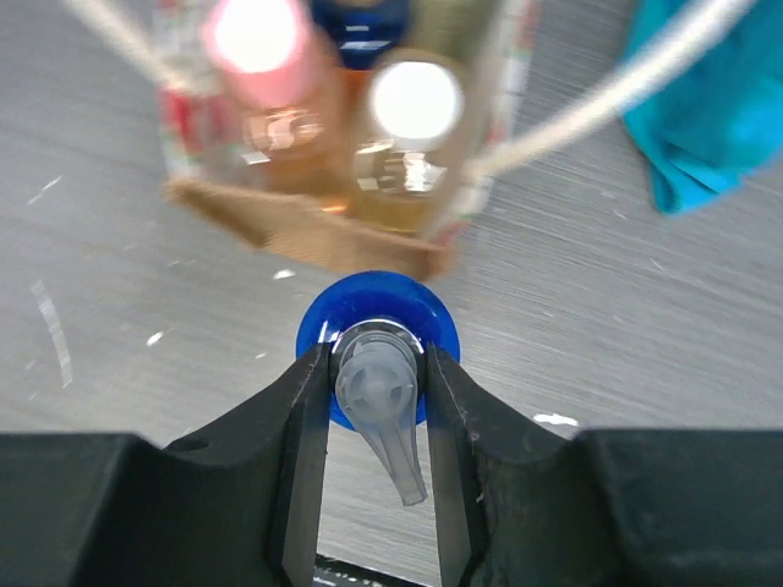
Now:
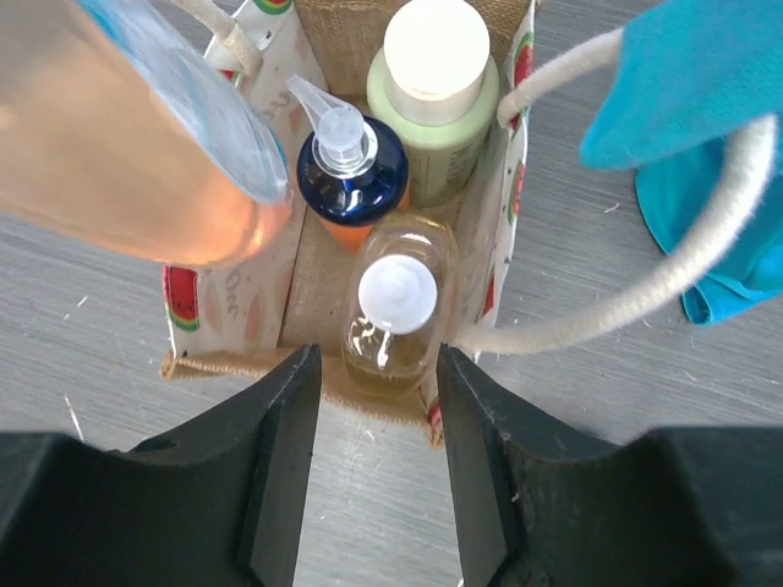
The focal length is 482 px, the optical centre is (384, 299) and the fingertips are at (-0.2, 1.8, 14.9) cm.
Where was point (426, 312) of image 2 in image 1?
[445, 116]
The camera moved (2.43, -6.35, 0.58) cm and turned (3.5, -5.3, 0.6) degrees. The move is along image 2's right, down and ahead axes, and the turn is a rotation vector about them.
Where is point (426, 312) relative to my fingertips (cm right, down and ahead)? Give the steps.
Same point in image 1: (445, 116)
Lens distortion: small
Corrected for the turn = (445, 116) rotated by (-3.5, 5.3, -0.6) degrees = (487, 146)
Parallax in y = 146 - 312 = -166 px
Pixels from centre = 146 - 299 = -153 px
Depth = (focal length * move down - pixels from centre * move ahead) / parallax = (482 * (-6.35) - (-153) * 0.58) / (-166) = (-3060.7 - (-88.74)) / (-166) = -2971.96 / (-166) = 17.9 cm
Right of the camera = (x - centre x) * depth / focal length = (426 - 384) * 17.9 / 482 = 1.6 cm
Down from the camera = (y - centre y) * depth / focal length = (312 - 299) * 17.9 / 482 = 0.5 cm
Offset = (right, down, depth) - fingertips = (1.6, 0.5, 17.9) - (-0.2, 1.8, 14.9) = (1.8, -1.3, 3.0) cm
Between the fingers? no
